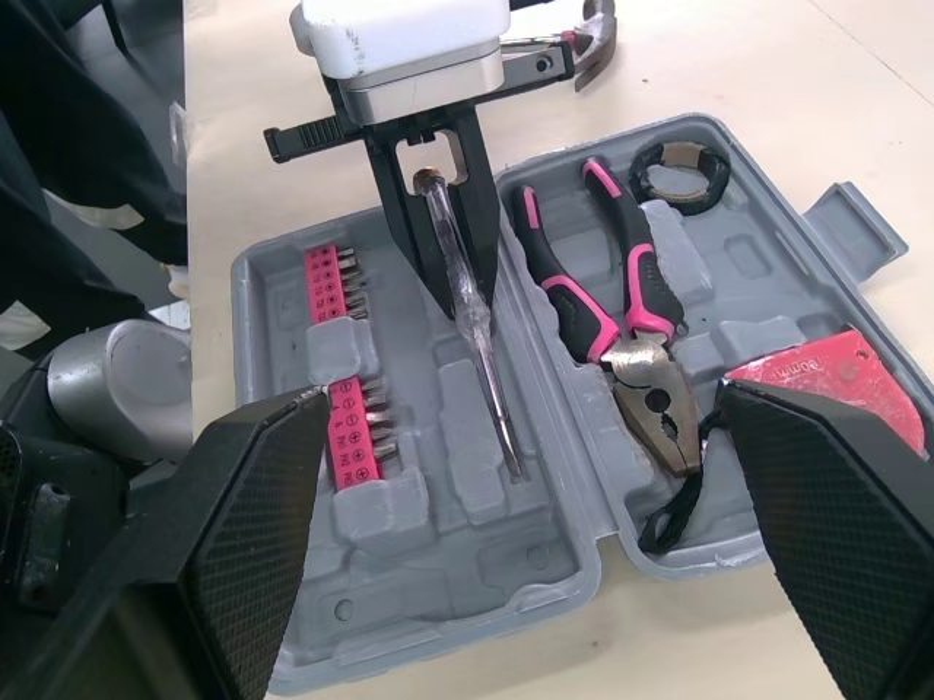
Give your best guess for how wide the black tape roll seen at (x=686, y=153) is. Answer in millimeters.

Approximately 45 mm.

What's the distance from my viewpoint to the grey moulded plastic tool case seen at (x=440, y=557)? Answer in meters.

The grey moulded plastic tool case seen at (x=440, y=557) sits about 0.203 m away.

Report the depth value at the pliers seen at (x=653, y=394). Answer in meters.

I'd estimate 0.216 m.

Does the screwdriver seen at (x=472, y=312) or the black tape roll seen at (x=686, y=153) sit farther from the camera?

I'd go with the black tape roll.

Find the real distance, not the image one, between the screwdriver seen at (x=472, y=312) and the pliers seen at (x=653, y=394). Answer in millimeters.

About 78 mm, straight-line.

